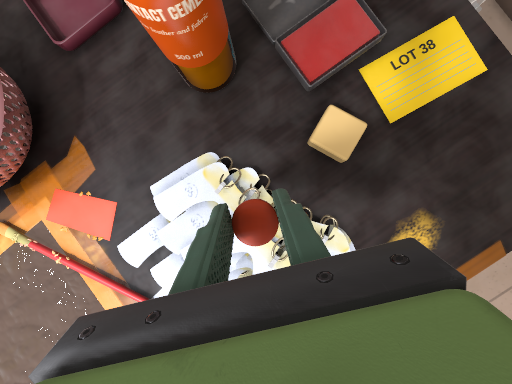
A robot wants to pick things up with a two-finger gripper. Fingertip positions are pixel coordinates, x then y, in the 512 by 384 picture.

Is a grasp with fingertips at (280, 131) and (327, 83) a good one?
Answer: No

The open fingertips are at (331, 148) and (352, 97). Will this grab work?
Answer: No

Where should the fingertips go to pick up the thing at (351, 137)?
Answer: [[308, 121], [361, 150]]

